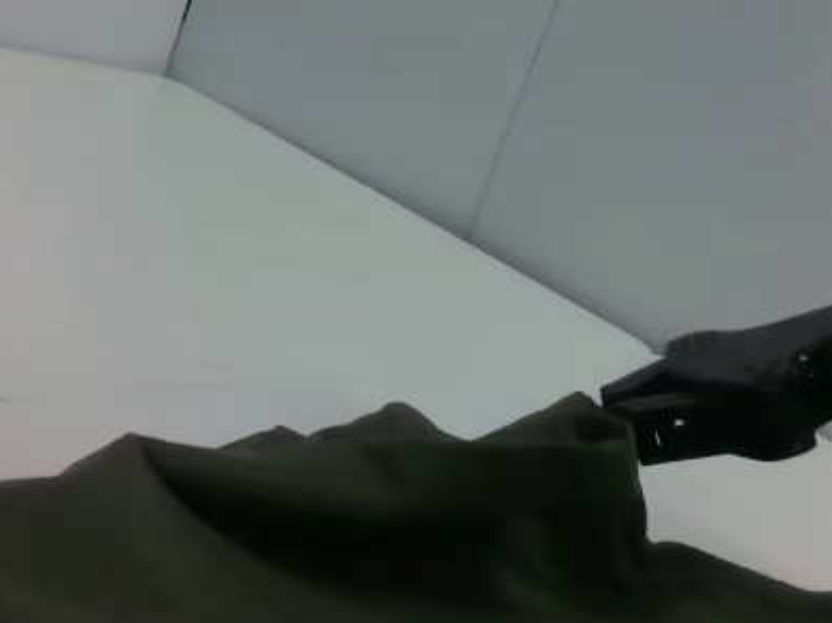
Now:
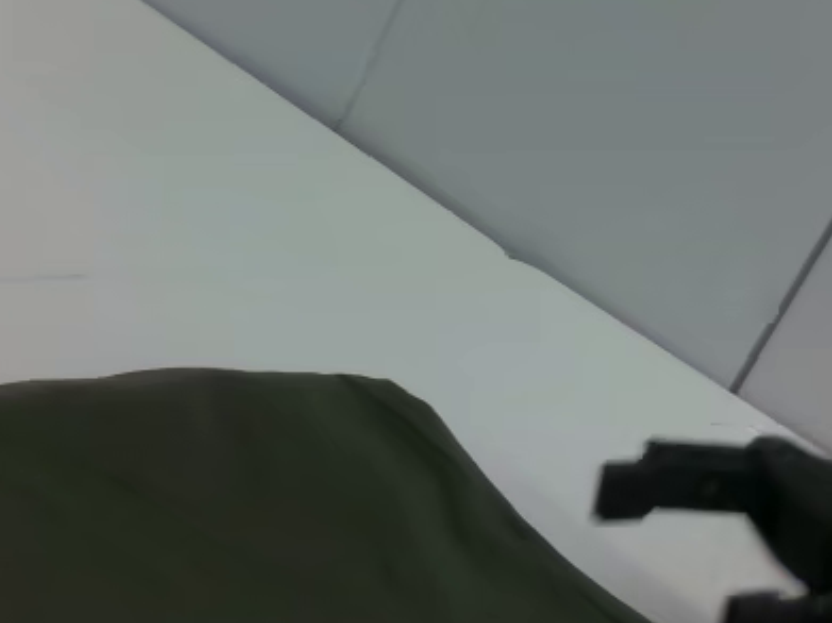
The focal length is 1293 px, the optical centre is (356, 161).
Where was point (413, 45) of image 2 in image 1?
[533, 145]
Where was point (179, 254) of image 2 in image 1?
[309, 363]
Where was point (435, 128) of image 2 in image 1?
[563, 227]
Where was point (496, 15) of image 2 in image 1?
[616, 107]
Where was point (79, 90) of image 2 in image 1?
[201, 213]
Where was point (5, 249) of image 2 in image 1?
[132, 366]
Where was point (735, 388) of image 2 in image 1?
out of view
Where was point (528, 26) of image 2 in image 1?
[650, 114]
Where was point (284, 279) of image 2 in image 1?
[418, 384]
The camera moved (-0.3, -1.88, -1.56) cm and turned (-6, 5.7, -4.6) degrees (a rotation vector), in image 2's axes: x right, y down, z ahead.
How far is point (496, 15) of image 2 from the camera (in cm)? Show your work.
Same point in image 1: (616, 107)
Lens distortion: small
Without the rotation = (616, 107) rotated by (6, -5.7, 4.6) degrees = (495, -12)
Parallax in y = -12 − 15 = -27 px
Pixels from centre = -12 − 161 = -173 px
Depth = (focal length × move down − pixels from centre × move ahead) ÷ parallax = (1293 × (-1.88) − (-173) × (-1.56)) ÷ (-27) = (-2430.84 − 269.88) ÷ (-27) = -2700.72 ÷ (-27) = 100.0 cm
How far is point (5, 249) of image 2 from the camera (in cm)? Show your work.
Same point in image 1: (132, 366)
Lens distortion: small
Without the rotation = (132, 366) rotated by (6, -5.7, 4.6) degrees = (-11, 208)
Parallax in y = 208 − 249 = -41 px
Pixels from centre = 208 − 161 = 47 px
Depth = (focal length × move down − pixels from centre × move ahead) ÷ parallax = (1293 × (-1.88) − 47 × (-1.56)) ÷ (-41) = (-2430.84 − (-73.32)) ÷ (-41) = -2357.52 ÷ (-41) = 57.5 cm
